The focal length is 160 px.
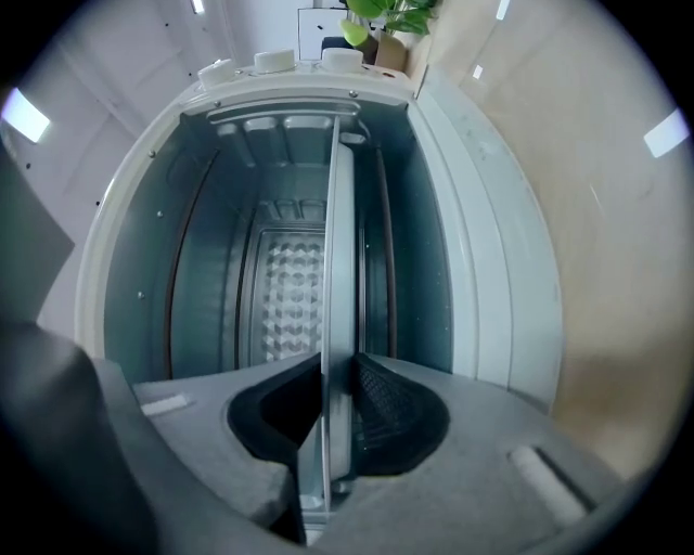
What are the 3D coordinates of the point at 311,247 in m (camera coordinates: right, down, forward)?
(-0.063, -0.051, 0.307)

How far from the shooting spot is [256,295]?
281 mm

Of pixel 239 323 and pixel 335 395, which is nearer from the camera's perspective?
pixel 335 395

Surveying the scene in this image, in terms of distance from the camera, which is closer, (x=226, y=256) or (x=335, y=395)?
(x=335, y=395)

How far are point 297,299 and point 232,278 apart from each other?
11.6 cm

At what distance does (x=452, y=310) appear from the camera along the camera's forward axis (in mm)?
67

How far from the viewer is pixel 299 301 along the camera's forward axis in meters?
0.286

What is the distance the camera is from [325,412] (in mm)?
86

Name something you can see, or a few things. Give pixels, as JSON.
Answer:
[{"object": "baking tray", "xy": [339, 248]}]

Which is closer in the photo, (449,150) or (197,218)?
(449,150)

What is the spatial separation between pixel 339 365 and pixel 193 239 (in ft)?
0.669

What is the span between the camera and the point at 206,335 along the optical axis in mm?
168

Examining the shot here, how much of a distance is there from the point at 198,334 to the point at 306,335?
0.167 metres

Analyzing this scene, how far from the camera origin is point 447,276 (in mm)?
76

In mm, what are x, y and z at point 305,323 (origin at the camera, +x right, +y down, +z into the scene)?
(-69, 88, 278)

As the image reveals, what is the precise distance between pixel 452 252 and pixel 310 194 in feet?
0.696

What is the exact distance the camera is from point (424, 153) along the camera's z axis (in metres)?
0.086

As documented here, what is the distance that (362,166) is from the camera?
0.158 meters
